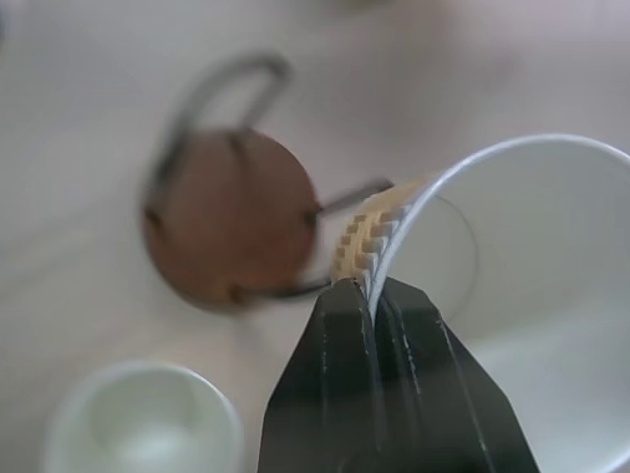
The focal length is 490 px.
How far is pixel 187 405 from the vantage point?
0.850 ft

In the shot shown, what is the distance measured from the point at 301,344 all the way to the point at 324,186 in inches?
9.63

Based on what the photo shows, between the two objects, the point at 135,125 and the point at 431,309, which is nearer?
the point at 431,309

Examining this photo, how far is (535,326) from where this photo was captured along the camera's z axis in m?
0.13

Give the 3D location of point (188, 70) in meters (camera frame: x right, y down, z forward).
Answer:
(-0.073, -0.096, 0.287)

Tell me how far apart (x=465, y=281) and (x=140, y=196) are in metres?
0.19

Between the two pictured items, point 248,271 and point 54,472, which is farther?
point 248,271

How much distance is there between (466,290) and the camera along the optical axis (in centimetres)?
15.8

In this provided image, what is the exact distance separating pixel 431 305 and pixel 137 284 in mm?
224

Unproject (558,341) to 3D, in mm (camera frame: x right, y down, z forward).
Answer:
(59, 26, 119)

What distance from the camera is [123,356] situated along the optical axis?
10.33 inches

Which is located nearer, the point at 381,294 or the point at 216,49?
the point at 381,294

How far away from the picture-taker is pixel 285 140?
0.999 ft

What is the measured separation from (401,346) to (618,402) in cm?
5.9

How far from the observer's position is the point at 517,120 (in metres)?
0.38

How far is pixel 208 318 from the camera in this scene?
0.918 feet

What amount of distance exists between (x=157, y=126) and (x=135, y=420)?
0.16 meters

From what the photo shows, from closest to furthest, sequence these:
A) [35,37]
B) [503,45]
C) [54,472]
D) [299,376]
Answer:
1. [299,376]
2. [54,472]
3. [35,37]
4. [503,45]

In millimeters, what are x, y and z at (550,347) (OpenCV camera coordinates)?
(58, 27, 120)

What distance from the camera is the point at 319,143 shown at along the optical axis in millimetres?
313

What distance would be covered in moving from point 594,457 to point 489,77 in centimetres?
33.5

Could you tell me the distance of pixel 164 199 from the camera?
0.890 ft

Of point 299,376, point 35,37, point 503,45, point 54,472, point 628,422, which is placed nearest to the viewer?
point 299,376
